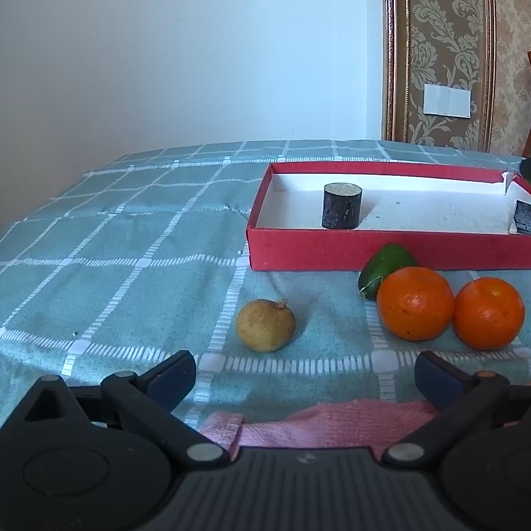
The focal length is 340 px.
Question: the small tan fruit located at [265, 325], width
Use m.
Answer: Somewhere near 0.031 m.

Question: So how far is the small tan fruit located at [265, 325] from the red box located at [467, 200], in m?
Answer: 0.315 m

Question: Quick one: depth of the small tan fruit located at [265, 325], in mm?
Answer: The depth is 172 mm.

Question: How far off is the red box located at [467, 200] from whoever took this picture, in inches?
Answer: Roughly 14.7 in from the viewpoint.

